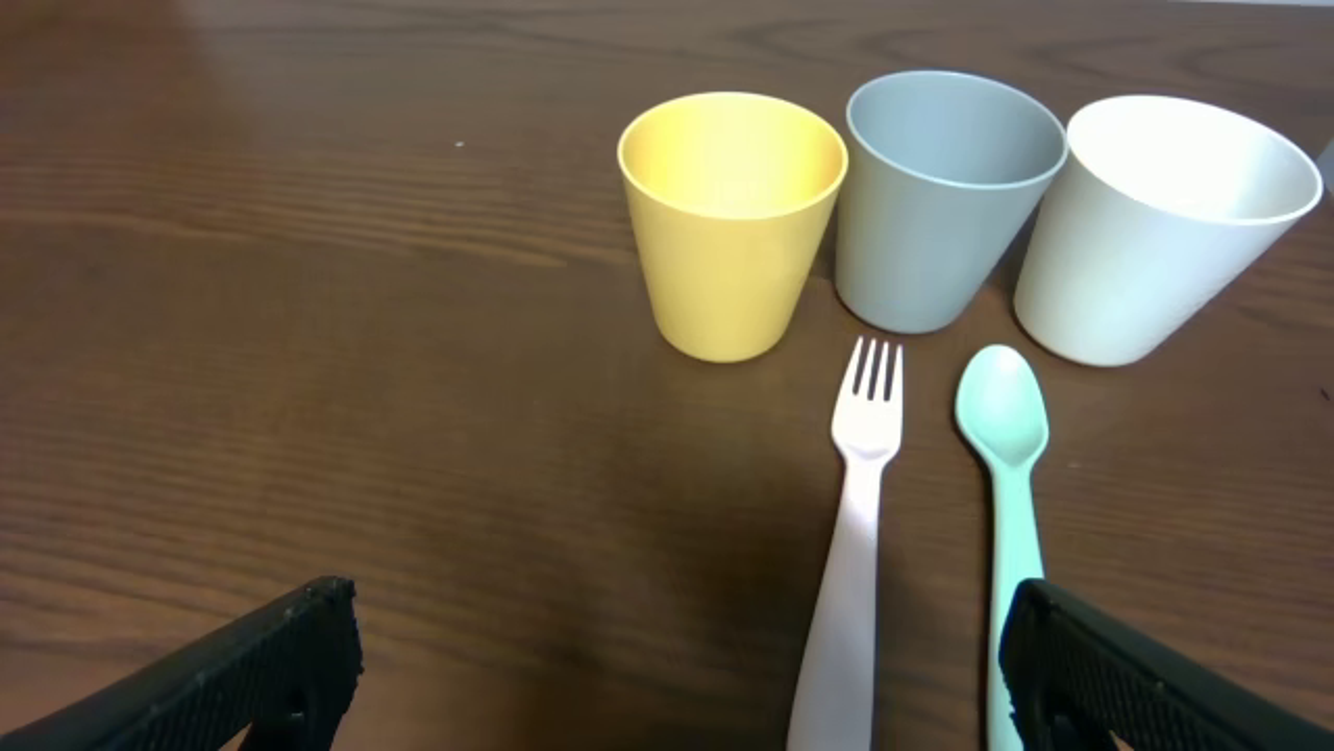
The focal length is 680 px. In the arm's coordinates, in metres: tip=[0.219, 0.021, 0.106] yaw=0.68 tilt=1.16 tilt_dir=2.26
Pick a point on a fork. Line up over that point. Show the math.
Fork: pixel (836, 681)
Where the gripper would land: below the picture
Offset right in the picture: about 0.049 m
Offset up in the picture: about 0.024 m
Picture right, in the arm's axes = (cos(yaw), sin(yaw)) = (cos(0.68), sin(0.68)) = (0.778, 0.629)
Picture up, in the arm's axes = (-sin(yaw), cos(yaw)) = (-0.629, 0.778)
Move = offset right * picture right + offset up * picture up = 0.049 * (0.778, 0.629) + 0.024 * (-0.629, 0.778) = (0.023, 0.049) m
New position = tip + move = (0.219, 0.021) + (0.023, 0.049) = (0.242, 0.070) m
Distance to move = sqrt(0.023^2 + 0.049^2) = 0.054 m
Lined up already (within 0.02 m)? 0.054 >= 0.02, so no
